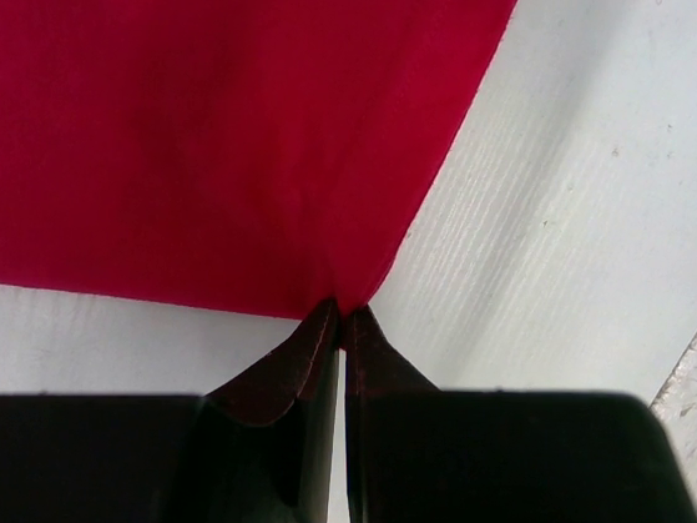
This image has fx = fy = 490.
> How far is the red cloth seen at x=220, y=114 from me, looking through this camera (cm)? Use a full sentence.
From the viewpoint of this photo, the red cloth seen at x=220, y=114 is 12.7 cm away.
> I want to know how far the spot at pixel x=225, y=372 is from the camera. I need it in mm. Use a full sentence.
From where the picture was taken, the spot at pixel x=225, y=372 is about 156 mm away.
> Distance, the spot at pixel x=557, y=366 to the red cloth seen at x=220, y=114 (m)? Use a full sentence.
The spot at pixel x=557, y=366 and the red cloth seen at x=220, y=114 sit about 0.169 m from each other.
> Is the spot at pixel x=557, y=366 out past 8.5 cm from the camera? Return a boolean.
True
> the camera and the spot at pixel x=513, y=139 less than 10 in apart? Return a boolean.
True
